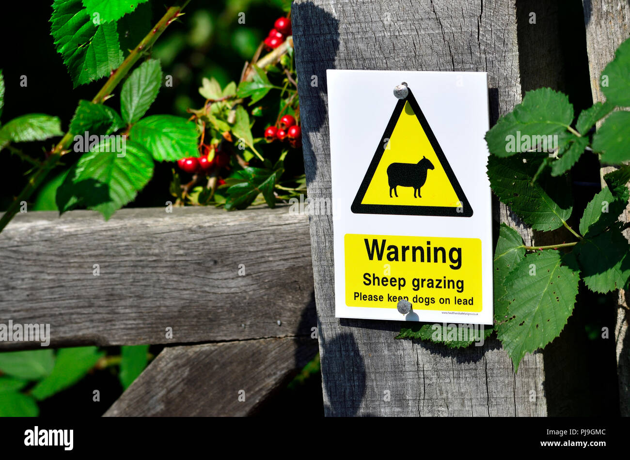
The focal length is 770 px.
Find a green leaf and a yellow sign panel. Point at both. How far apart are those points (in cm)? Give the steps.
Green leaf: pixel (537, 303), depth ≈ 51.1 cm
Yellow sign panel: pixel (413, 272), depth ≈ 54.9 cm
Offset across the image ≈ 7.9 cm
Depth offset = 54.9 - 51.1 = 3.8 cm
Distance = √(offset across the image² + depth offset²) = √(7.9² + 3.8²) = 8.8 cm
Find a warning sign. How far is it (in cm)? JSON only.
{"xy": [410, 195], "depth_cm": 53.6}
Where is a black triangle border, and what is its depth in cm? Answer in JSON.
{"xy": [440, 156], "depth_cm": 52.9}
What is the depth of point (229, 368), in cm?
68.0
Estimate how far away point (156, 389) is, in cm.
68.8
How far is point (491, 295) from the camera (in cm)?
53.9
